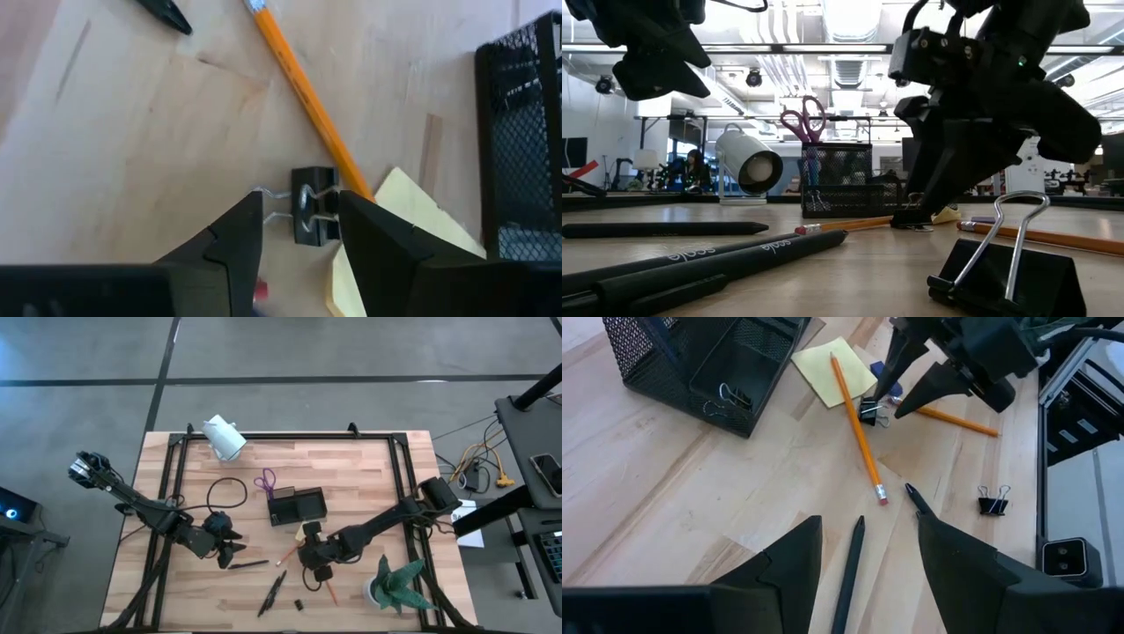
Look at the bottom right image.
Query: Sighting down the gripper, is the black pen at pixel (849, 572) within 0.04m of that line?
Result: No
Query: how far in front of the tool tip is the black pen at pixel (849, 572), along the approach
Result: 3.9in
